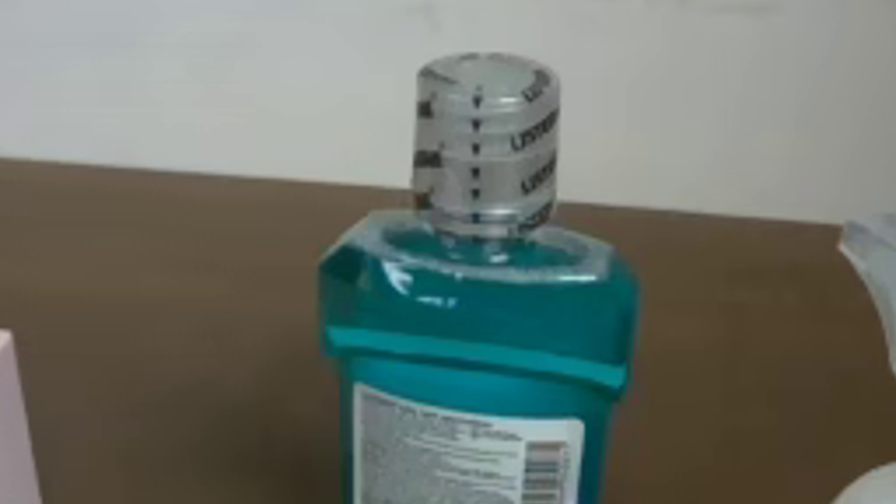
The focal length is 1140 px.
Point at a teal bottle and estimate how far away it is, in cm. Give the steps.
Position in the image: (484, 299)
Edges: (327, 351), (622, 388)
Size in the image = sqrt((622 - 327)^2 + (388 - 351)^2) = 297 px
Real size: about 7.1 cm
Depth = focal length * real size / size in the image = 1140 * 7.1 / 297 = 27.3 cm
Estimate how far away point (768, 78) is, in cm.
58.6
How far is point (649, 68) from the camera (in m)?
0.590
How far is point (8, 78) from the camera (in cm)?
62.7
